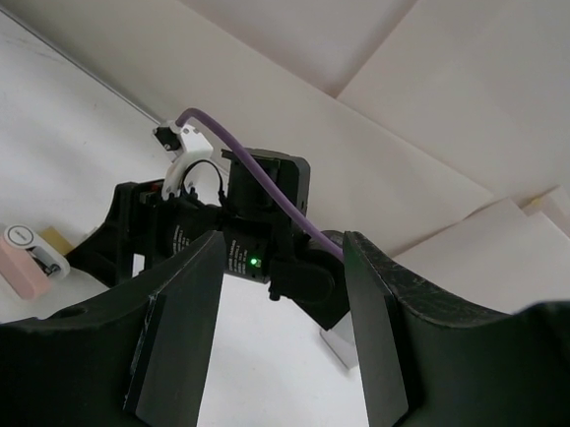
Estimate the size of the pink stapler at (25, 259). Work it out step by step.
Actual size ≈ 6.1 cm
Opposite edges: (2, 234), (50, 286)
Size in pixels = √((50 − 2)² + (286 − 234)²) = 71 px
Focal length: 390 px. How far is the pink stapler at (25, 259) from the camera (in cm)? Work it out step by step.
Distance from the camera = focal length × actual size / size in pixels = 390 × 6.1 / 71 = 33.5 cm
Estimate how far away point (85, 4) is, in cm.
59.8
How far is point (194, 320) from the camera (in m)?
0.11
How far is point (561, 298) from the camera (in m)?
0.82
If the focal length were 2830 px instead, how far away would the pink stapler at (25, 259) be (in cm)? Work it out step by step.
Distance from the camera = focal length × actual size / size in pixels = 2830 × 6.1 / 71 = 243.1 cm
